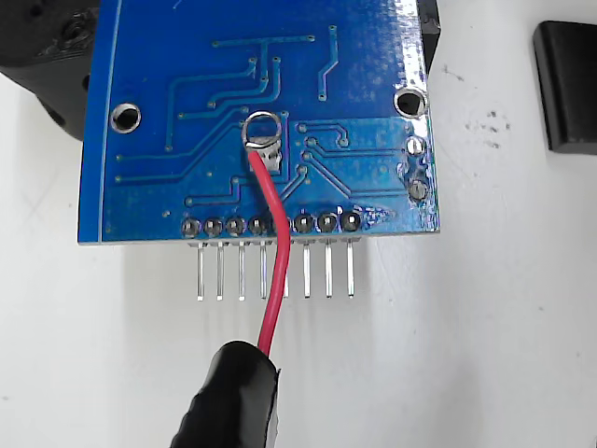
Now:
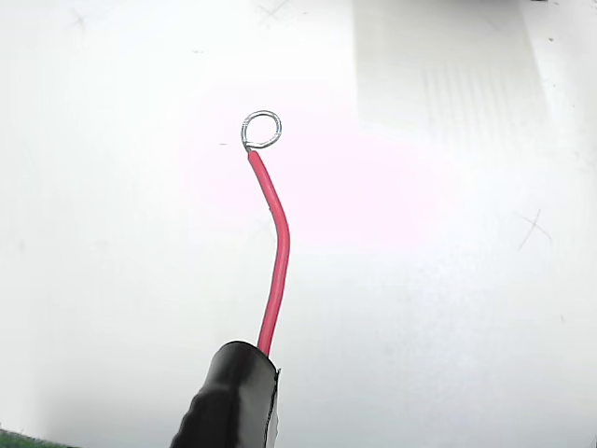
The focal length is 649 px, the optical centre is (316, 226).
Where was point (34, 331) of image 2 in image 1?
out of view
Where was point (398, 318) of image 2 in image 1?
out of view
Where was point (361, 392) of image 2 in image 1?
out of view
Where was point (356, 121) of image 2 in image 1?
[127, 381]
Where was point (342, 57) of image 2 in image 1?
[109, 282]
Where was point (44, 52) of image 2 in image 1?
out of view
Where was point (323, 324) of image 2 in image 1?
out of view
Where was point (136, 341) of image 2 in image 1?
out of view
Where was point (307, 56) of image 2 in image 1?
[71, 281]
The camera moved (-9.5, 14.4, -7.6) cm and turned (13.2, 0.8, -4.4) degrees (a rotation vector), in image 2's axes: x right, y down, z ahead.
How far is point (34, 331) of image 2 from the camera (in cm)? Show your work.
Same point in image 1: out of view, so can't triangulate
Estimated depth ≈ 24.1 cm
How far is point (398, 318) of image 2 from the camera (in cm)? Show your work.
Same point in image 1: out of view, so can't triangulate
Estimated depth ≈ 23.8 cm
